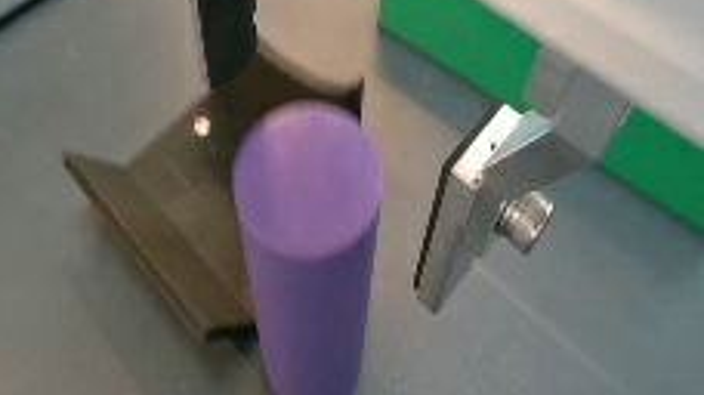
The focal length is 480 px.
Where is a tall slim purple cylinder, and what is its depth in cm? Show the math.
Position in the image: (307, 180)
Endpoints: (245, 259), (372, 259)
Apparent size = 372 - 245 = 127 px
Actual size ≈ 4.3 cm
Depth = focal length * actual size / apparent size = 480 * 4.3 / 127 = 16.3 cm
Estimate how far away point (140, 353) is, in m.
0.245
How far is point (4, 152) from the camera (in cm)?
31.0
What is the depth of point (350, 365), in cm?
20.6
